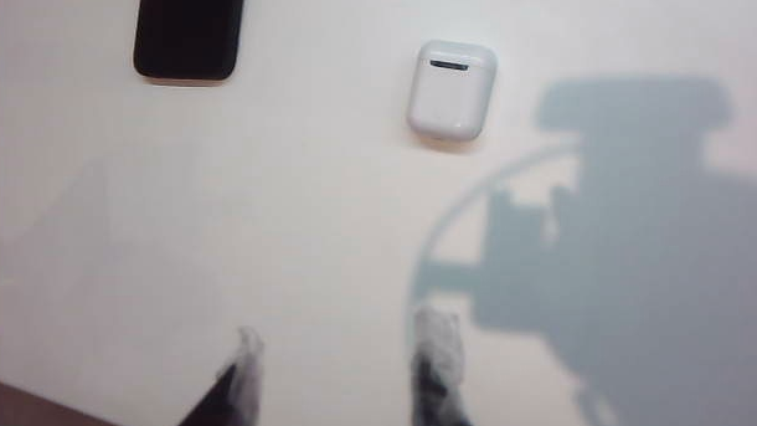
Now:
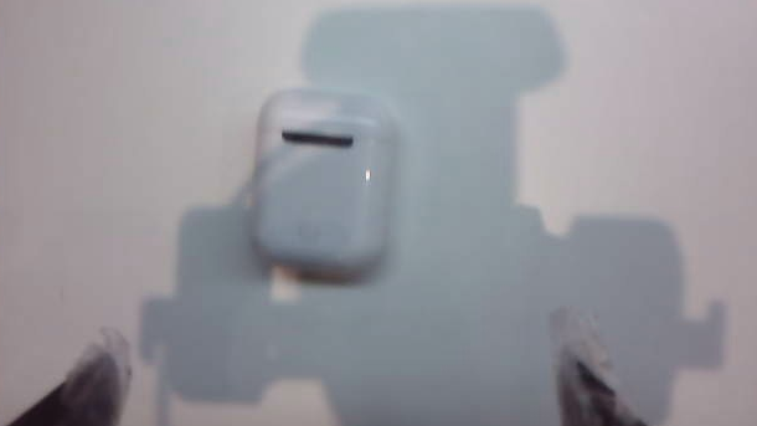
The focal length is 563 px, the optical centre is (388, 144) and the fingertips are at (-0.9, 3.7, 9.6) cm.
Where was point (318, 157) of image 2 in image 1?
[447, 74]
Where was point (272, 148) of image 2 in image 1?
[424, 69]
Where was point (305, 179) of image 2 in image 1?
[439, 86]
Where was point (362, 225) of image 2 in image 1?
[467, 114]
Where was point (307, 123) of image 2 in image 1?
[444, 57]
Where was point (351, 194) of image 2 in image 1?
[462, 96]
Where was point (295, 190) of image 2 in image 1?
[433, 92]
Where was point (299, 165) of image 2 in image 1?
[437, 78]
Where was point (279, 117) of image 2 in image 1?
[430, 53]
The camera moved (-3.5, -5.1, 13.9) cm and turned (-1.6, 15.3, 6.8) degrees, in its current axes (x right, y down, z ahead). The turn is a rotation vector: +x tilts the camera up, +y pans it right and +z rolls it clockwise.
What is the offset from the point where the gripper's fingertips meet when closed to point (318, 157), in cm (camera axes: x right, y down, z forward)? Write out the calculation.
Same point in image 1: (447, 74)
Lens distortion: small
Without the rotation = (447, 74) rotated by (1.6, -15.3, -6.8) degrees = (286, 60)
Parallax in y = 60 − 157 = -97 px
Pixels from centre = 60 − 144 = -84 px
Depth = (focal length × move down − pixels from centre × move ahead) / parallax = (563 × (-5.1) − (-84) × 13.9) / (-97) = (-2871.3 − (-1167.6)) / (-97) = -1703.7 / (-97) = 17.6 cm
Right of the camera = (x − centre x) × depth / focal length = (318 − 388) × 17.6 / 563 = -2.2 cm
Down from the camera = (y − centre y) × depth / focal length = (157 − 144) × 17.6 / 563 = 0.4 cm
Offset = (right, down, depth) − fingertips = (-2.2, 0.4, 17.6) − (-0.9, 3.7, 9.6) = (-1.3, -3.3, 8.0) cm
Between the fingers? no
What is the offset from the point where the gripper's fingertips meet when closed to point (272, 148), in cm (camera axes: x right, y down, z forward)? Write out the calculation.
Same point in image 1: (424, 69)
Lens distortion: small
Without the rotation = (424, 69) rotated by (1.6, -15.3, -6.8) degrees = (262, 56)
Parallax in y = 56 − 148 = -92 px
Pixels from centre = 56 − 144 = -88 px
Depth = (focal length × move down − pixels from centre × move ahead) / parallax = (563 × (-5.1) − (-88) × 13.9) / (-92) = (-2871.3 − (-1223.2)) / (-92) = -1648.1 / (-92) = 17.9 cm
Right of the camera = (x − centre x) × depth / focal length = (272 − 388) × 17.9 / 563 = -3.7 cm
Down from the camera = (y − centre y) × depth / focal length = (148 − 144) × 17.9 / 563 = 0.1 cm
Offset = (right, down, depth) − fingertips = (-3.7, 0.1, 17.9) − (-0.9, 3.7, 9.6) = (-2.8, -3.6, 8.3) cm
Between the fingers? no
